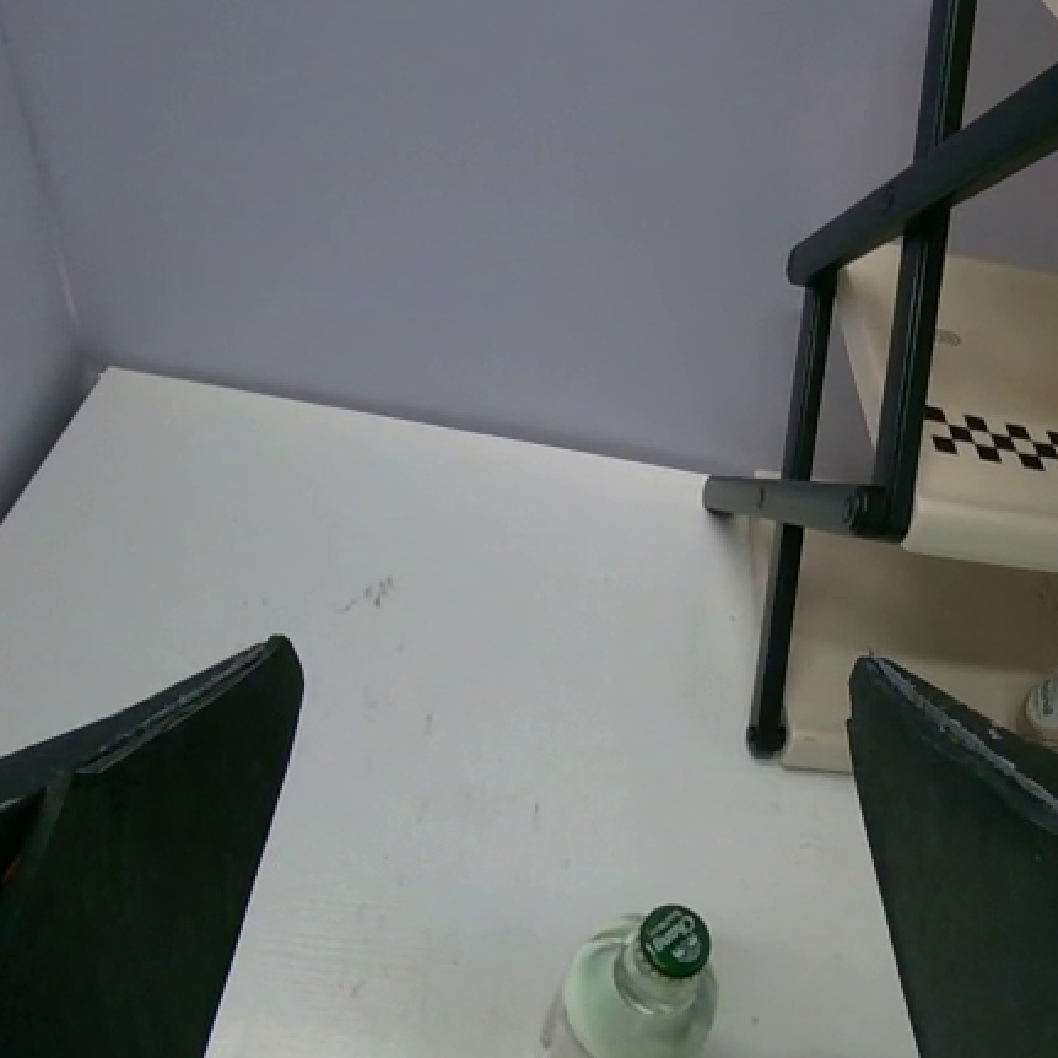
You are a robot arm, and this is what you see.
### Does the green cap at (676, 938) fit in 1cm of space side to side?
no

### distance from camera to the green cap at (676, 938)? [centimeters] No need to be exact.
approx. 35cm

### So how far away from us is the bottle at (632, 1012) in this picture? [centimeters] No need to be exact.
approx. 37cm

